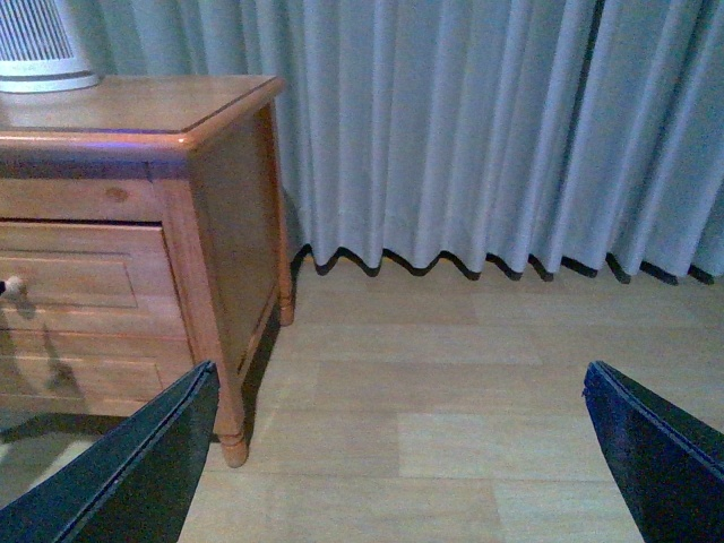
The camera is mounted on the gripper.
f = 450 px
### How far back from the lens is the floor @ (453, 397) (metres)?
Around 0.816 m.

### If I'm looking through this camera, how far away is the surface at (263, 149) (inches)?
Around 29.2 in.

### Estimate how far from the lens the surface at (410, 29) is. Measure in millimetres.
Around 884 mm.

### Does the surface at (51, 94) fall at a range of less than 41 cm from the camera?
No.

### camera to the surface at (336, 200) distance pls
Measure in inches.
Around 42.6 in.

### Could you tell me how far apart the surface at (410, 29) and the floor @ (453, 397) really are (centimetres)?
Around 71.4 cm.

